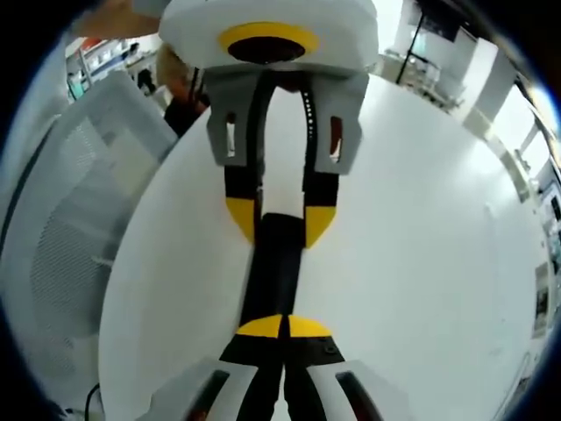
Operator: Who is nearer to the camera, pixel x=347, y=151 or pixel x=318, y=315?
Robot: pixel x=347, y=151
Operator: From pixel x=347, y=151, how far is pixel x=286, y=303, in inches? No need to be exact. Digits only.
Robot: 4
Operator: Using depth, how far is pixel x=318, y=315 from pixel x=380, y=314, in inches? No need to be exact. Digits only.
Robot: 2
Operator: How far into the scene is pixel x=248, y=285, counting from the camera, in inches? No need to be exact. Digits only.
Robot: 5
